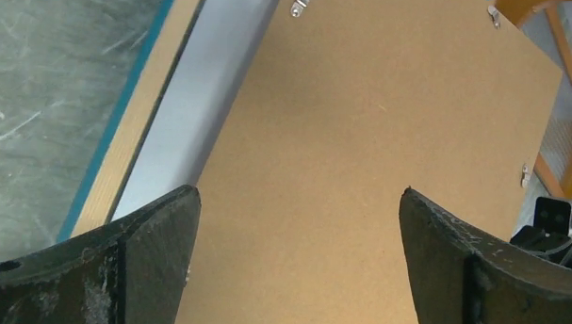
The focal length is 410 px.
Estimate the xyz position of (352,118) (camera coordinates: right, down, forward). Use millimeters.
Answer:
(51, -33, 303)

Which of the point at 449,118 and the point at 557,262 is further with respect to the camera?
the point at 557,262

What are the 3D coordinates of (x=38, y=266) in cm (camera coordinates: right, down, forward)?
(-4.6, 1.9, 8.0)

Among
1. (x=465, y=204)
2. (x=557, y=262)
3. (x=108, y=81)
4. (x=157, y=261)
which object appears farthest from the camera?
(x=557, y=262)

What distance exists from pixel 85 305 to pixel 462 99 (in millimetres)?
339

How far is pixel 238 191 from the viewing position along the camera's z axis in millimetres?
273

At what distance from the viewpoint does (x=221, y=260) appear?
0.273 meters

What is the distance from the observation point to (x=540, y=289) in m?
0.059

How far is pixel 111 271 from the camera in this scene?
8.8cm

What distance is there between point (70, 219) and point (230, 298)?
112 millimetres

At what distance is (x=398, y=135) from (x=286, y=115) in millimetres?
99

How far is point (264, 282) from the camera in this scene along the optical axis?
287 millimetres

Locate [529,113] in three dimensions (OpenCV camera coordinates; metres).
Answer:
(0.242, -0.048, 0.385)

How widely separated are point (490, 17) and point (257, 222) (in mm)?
278

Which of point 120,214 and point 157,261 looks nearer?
point 157,261

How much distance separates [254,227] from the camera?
28.0cm

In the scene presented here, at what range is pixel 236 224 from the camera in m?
0.274

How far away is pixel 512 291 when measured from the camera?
0.063 m

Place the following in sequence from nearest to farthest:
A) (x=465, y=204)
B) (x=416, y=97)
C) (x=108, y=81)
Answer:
(x=108, y=81)
(x=416, y=97)
(x=465, y=204)

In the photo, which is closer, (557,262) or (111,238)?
(111,238)

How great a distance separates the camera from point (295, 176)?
28.9cm

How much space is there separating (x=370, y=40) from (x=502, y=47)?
0.490 ft

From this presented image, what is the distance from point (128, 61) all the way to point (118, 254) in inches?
7.83
